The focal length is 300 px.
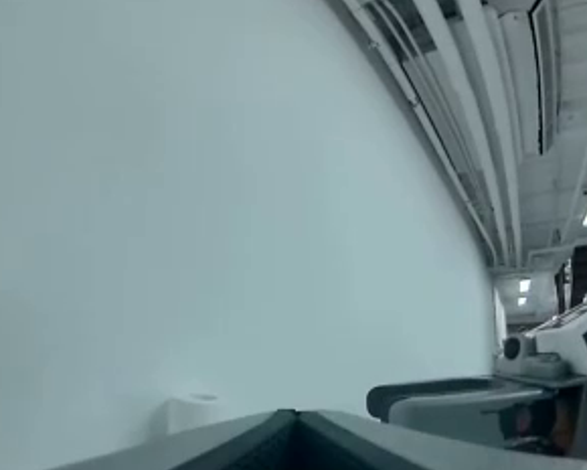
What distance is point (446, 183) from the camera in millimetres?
2312

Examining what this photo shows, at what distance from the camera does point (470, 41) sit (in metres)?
1.259

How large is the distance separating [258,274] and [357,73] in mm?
1035

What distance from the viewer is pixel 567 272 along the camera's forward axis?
4232 mm

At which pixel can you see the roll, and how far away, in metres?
(191, 412), 0.338 metres

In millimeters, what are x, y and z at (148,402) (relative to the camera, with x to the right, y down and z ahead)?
(-197, 222, 353)

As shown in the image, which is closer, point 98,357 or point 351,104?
point 98,357

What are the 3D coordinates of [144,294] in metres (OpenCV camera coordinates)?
(-0.205, 0.079, 0.390)

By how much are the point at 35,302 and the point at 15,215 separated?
103mm

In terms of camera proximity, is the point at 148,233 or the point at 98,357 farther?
the point at 148,233

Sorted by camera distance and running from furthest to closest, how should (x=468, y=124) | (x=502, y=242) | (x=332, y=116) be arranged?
(x=502, y=242) > (x=468, y=124) > (x=332, y=116)

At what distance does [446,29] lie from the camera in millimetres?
1154

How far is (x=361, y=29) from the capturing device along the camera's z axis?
138.8 cm

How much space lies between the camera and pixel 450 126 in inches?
72.58

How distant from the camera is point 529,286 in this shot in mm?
4949

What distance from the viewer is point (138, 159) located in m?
0.422

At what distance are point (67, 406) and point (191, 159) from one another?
40.3cm

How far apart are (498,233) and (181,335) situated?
3.776m
